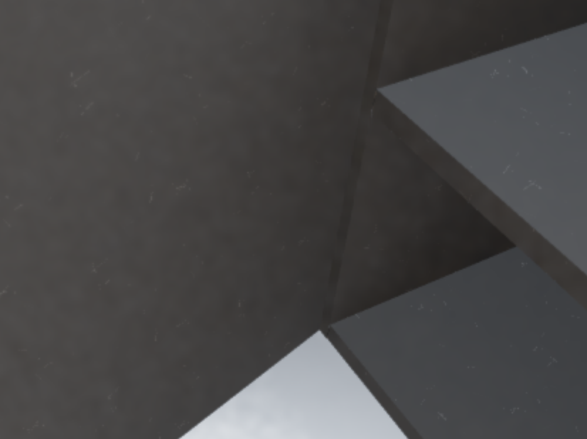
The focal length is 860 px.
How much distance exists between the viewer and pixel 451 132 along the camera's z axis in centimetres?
44.0

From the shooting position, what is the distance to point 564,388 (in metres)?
0.57

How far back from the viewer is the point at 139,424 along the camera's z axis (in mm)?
476

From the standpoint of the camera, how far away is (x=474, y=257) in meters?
0.64

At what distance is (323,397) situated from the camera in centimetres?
56.4

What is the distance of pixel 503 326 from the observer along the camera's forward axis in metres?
0.61

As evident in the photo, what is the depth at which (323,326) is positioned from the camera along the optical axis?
59.9 cm

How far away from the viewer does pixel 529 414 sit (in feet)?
1.81
